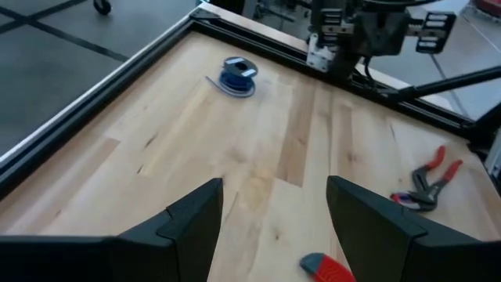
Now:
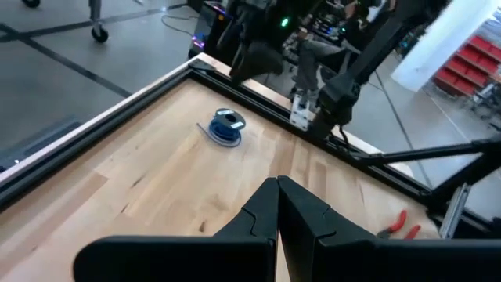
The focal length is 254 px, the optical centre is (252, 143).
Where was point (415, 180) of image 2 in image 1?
[453, 112]
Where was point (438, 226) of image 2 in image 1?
[483, 159]
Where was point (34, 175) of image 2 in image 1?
[44, 145]
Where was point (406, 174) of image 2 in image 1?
[443, 106]
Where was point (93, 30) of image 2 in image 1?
[95, 3]
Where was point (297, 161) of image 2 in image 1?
[319, 105]
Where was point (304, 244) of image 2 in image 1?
on the gripper
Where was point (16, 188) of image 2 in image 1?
[28, 158]
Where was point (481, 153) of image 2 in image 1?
out of view
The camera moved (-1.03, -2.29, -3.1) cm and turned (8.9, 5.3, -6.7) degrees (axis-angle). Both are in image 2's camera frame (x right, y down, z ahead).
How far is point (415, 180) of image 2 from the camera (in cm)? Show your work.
Match in image 1: (453, 112)
Lens distortion: small
Without the rotation = (453, 112) rotated by (-8.9, -5.3, 6.7) degrees = (417, 173)
Disparity in y = 173 − 180 = -7 px, too small to triangulate
Depth ≈ 71.2 cm
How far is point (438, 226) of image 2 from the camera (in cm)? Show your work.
Match in image 1: (483, 159)
Lens distortion: small
Without the rotation = (483, 159) rotated by (-8.9, -5.3, 6.7) degrees = (444, 221)
Disparity in x = 444 − 438 = 6 px, too small to triangulate
Depth ≈ 62.3 cm
